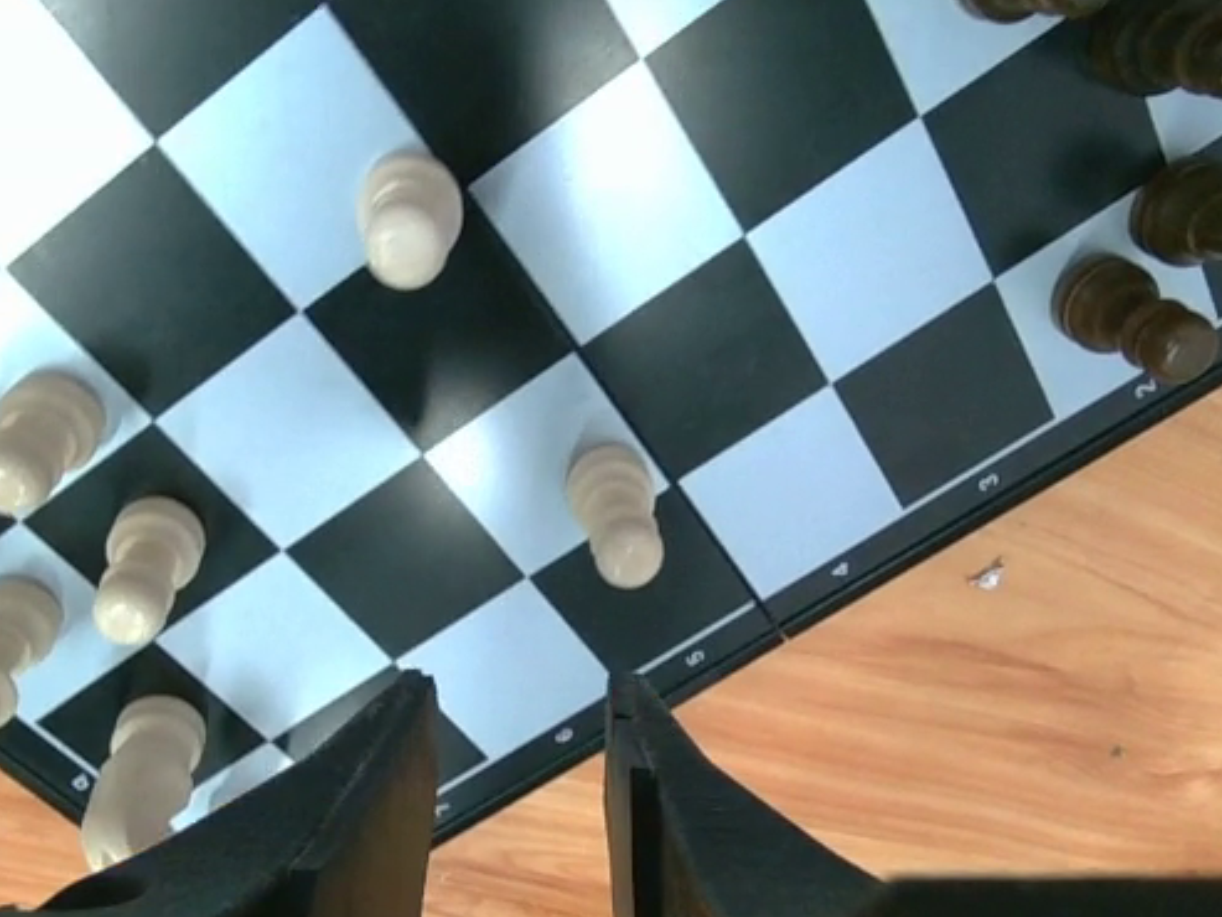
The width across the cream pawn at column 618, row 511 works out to 1.3 centimeters.
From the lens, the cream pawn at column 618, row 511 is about 17.4 centimeters away.
